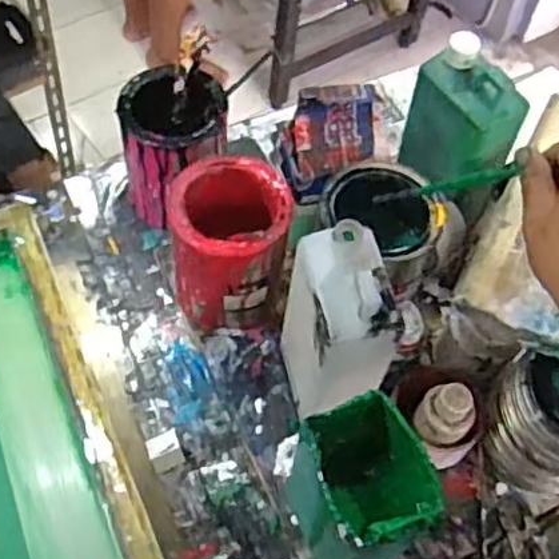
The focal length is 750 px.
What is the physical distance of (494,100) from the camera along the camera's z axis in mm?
664

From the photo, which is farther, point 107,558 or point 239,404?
point 239,404

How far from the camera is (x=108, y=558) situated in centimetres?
60.9

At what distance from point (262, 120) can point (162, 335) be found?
1.039 feet

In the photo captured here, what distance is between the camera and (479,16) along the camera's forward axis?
7.575 feet

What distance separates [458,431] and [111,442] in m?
0.292

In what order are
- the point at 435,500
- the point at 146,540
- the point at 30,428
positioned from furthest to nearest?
1. the point at 30,428
2. the point at 146,540
3. the point at 435,500

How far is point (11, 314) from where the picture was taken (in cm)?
75.4

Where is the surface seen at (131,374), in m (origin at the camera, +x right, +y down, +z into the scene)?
(-0.147, 0.094, 0.746)

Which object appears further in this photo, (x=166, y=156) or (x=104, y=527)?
(x=166, y=156)

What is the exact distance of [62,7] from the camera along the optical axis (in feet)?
8.100

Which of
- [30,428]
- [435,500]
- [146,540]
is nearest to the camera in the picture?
[435,500]

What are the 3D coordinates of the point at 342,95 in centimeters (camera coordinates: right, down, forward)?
(5.6, -16.6, 67.6)

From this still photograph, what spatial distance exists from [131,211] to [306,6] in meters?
1.373

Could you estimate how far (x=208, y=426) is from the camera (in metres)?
0.719

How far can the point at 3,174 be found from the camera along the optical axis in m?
1.822

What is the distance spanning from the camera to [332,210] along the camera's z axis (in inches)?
26.33

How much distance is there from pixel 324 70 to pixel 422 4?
329 mm

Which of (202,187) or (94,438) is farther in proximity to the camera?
(202,187)

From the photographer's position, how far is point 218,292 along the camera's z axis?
27.42 inches

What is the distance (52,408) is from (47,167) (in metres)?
1.431

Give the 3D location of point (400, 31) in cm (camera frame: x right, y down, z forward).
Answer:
(35.4, -72.6, 220.4)

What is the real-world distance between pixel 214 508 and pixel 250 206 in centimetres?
28.2
